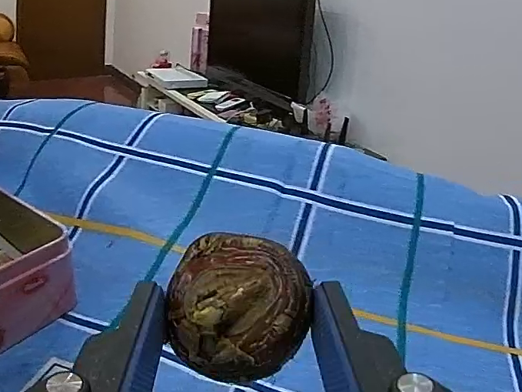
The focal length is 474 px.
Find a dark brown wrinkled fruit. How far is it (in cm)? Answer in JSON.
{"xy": [239, 306], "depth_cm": 10.9}
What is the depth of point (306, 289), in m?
0.117
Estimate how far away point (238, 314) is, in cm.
10.8
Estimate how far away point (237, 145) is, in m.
0.373
